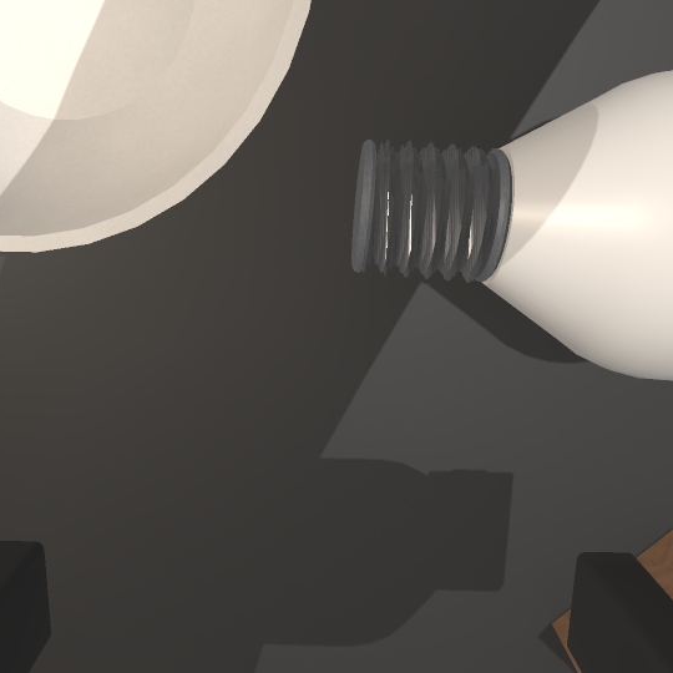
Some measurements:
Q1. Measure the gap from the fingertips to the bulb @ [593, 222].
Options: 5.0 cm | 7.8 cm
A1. 7.8 cm

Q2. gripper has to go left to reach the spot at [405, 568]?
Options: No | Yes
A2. No

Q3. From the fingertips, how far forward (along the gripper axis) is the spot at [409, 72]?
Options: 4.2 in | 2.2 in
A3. 2.2 in

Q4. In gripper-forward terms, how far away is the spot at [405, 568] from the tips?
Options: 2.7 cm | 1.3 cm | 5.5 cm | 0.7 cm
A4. 5.5 cm

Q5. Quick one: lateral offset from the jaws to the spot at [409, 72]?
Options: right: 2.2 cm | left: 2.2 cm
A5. right: 2.2 cm

